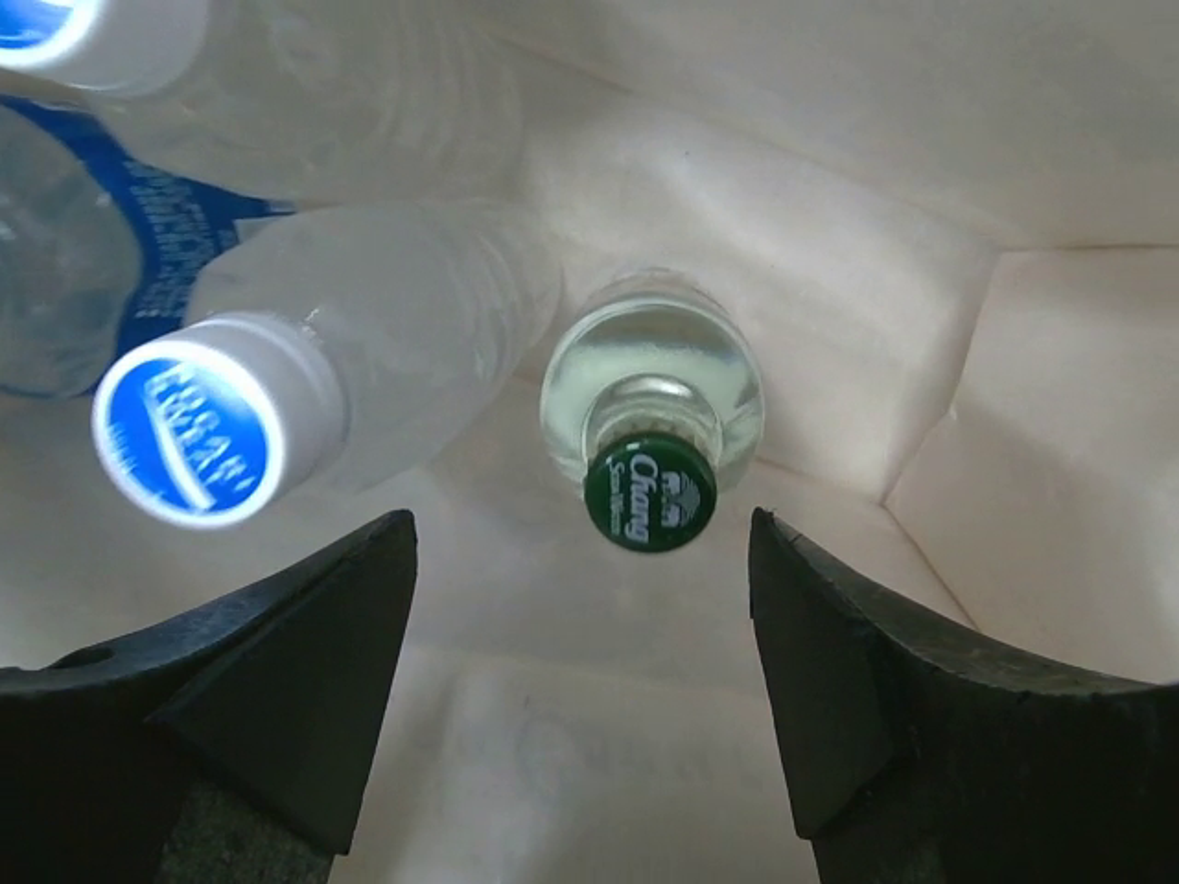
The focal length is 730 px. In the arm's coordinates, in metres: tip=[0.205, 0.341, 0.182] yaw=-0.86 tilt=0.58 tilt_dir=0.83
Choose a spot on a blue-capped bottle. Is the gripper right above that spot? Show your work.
Blue-capped bottle: at (358, 332)
Where the gripper would land: (578, 524)
Error right in the picture ≈ -0.040 m
Error up in the picture ≈ 0.041 m
Picture right, in the arm's axes = (cos(yaw), sin(yaw)) = (cos(-0.86), sin(-0.86)) = (0.652, -0.758)
Picture up, in the arm's axes = (-sin(yaw), cos(yaw)) = (0.758, 0.652)
Move = error right × picture right + error up × picture up = -0.040 × (0.652, -0.758) + 0.041 × (0.758, 0.652) = (0.005, 0.057) m
Goal = tip + move = (0.205, 0.341) + (0.005, 0.057) = (0.210, 0.398) m
Distance to move = √(0.005² + 0.057²) = 0.057 m
Lined up (within 0.02 m)? 0.057 ≥ 0.02, so no
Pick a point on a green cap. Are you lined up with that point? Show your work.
Green cap: at (649, 483)
Where the gripper would land: (578, 524)
Error right in the picture ≈ 0.014 m
Error up in the picture ≈ 0.010 m
Picture right, in the arm's axes = (cos(yaw), sin(yaw)) = (cos(-0.86), sin(-0.86)) = (0.652, -0.758)
Picture up, in the arm's axes = (-sin(yaw), cos(yaw)) = (0.758, 0.652)
Move = error right × picture right + error up × picture up = 0.014 × (0.652, -0.758) + 0.010 × (0.758, 0.652) = (0.017, -0.004) m
Goal = tip + move = (0.205, 0.341) + (0.017, -0.004) = (0.222, 0.337) m
Distance to move = √(0.017² + (-0.004)²) = 0.017 m
Lined up (within 0.02 m)? 0.017 < 0.02, so yes
